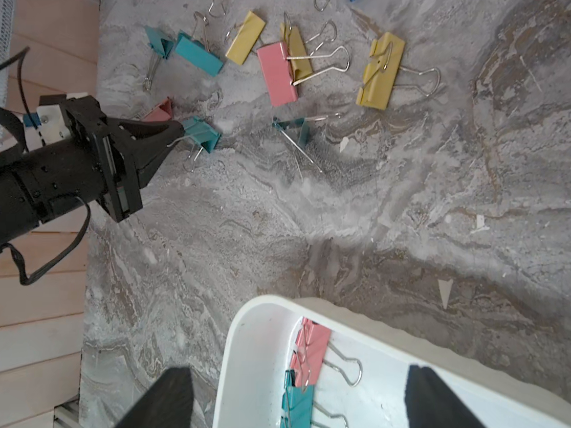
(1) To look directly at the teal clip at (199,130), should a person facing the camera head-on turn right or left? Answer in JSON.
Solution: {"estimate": "right"}
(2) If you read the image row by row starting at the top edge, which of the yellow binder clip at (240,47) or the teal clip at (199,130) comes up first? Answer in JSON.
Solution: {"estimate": "the yellow binder clip"}
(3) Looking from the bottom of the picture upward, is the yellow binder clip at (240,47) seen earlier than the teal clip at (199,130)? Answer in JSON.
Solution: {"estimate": "no"}
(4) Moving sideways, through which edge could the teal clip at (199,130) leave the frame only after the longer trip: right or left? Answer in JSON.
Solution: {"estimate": "right"}
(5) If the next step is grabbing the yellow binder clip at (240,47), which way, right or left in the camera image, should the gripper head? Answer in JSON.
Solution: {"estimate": "left"}
